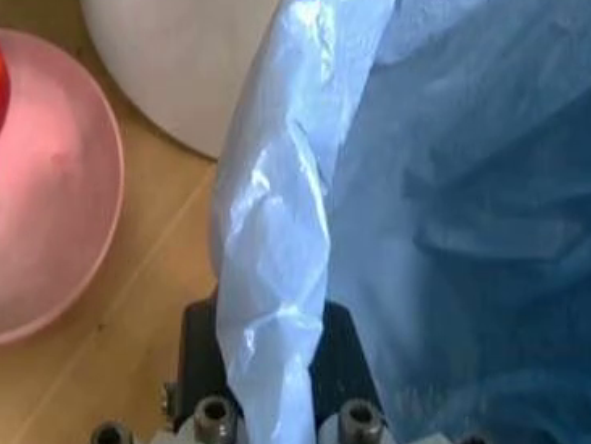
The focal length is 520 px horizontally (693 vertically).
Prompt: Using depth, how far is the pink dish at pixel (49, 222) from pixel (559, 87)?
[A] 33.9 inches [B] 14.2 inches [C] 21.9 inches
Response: B

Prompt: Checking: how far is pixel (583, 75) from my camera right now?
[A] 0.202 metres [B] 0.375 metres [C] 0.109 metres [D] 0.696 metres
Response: A

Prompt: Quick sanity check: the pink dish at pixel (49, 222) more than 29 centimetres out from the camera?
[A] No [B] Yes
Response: B

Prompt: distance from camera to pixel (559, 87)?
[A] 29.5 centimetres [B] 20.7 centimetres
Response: B

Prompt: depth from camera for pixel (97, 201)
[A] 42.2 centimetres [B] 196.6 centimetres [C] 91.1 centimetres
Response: A

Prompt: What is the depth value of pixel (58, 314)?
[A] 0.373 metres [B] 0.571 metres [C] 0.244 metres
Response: A

